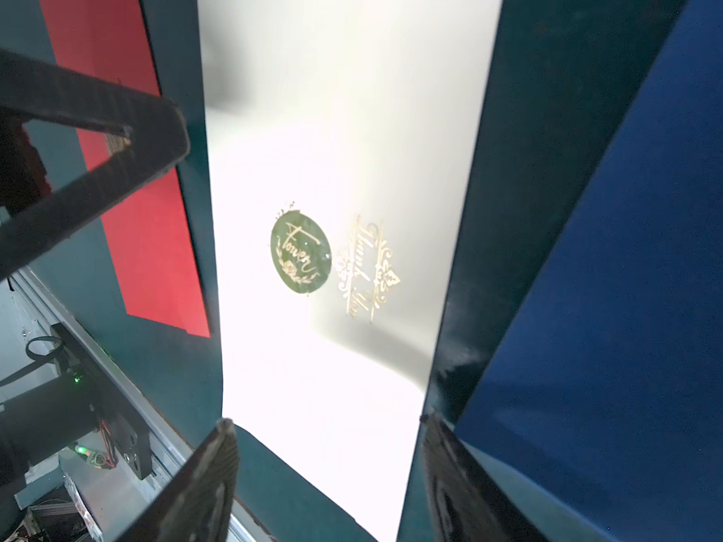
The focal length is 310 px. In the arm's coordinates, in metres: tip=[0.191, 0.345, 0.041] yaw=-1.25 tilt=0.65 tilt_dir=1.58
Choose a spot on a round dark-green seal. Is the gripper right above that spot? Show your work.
Round dark-green seal: pixel (298, 241)
Going straight down, the gripper lands at: (367, 390)
Gap right in the picture ≈ -0.031 m
Gap up in the picture ≈ 0.050 m
Picture right, in the arm's axes = (cos(yaw), sin(yaw)) = (cos(-1.25), sin(-1.25)) = (0.315, -0.949)
Picture up, in the arm's axes = (-sin(yaw), cos(yaw)) = (0.949, 0.315)
Move = gap right × picture right + gap up × picture up = -0.031 × (0.315, -0.949) + 0.050 × (0.949, 0.315) = (0.038, 0.045) m
Goal = tip + move = (0.191, 0.345) + (0.038, 0.045) = (0.229, 0.390) m
Length of the move = √(0.038² + 0.045²) = 0.059 m
Lined up (within 0.02 m)? 0.059 ≥ 0.02, so no
